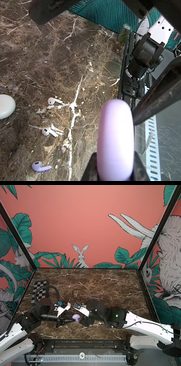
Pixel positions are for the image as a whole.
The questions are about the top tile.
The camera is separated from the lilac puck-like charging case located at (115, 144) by 7.4 cm.
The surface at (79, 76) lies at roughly 42.8 cm from the camera.
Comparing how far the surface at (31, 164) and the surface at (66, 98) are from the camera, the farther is the surface at (66, 98).
